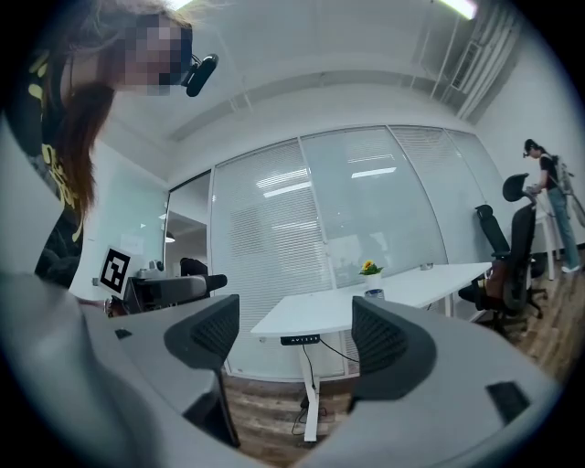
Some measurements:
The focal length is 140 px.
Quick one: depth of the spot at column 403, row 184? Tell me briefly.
Roughly 107.2cm from the viewpoint.
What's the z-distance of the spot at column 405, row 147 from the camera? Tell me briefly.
Maybe 114.0cm.
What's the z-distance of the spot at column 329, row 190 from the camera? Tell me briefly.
The camera is 118.4cm from the spot at column 329, row 190.
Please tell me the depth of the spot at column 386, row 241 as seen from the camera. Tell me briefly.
I'd say 100.1cm.
